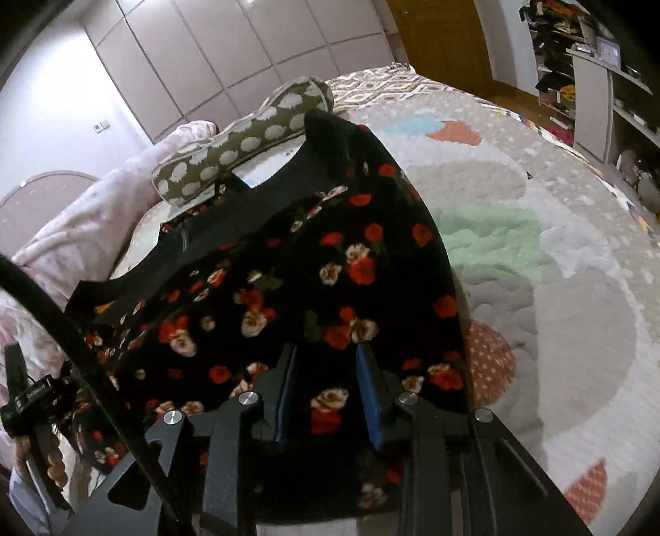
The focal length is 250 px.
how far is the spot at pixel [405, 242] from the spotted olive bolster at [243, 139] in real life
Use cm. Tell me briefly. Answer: It's about 44.2 cm.
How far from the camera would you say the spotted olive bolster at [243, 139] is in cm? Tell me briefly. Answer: 41.2 cm.
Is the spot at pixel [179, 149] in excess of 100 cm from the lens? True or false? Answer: False.
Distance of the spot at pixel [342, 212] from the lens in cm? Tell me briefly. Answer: The depth is 12.4 cm.
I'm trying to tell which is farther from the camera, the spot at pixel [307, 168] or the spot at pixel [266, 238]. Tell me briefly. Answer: Probably the spot at pixel [307, 168].
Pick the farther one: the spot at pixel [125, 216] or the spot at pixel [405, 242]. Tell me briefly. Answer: The spot at pixel [125, 216] is the more distant one.
